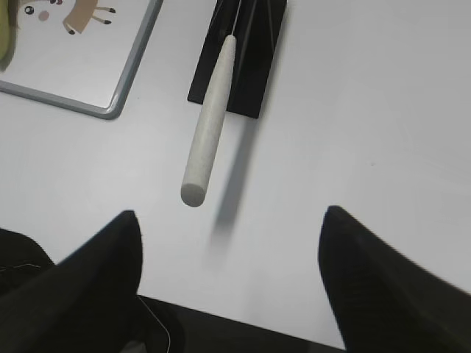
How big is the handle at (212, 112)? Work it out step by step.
True span ≈ 13.0 cm
Opposite edges: (190, 205), (231, 35)
Span in pixels = √((231 − 190)² + (205 − 35)²) = 175 px
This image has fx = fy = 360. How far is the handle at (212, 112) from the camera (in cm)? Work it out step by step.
Distance = focal length × true span ÷ span in pixels = 360 × 13.0 ÷ 175 = 26.7 cm
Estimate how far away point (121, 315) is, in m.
0.101
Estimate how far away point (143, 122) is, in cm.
37.4
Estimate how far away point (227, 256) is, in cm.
34.6
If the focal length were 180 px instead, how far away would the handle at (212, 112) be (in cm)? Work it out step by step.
Distance = focal length × true span ÷ span in pixels = 180 × 13.0 ÷ 175 = 13.4 cm
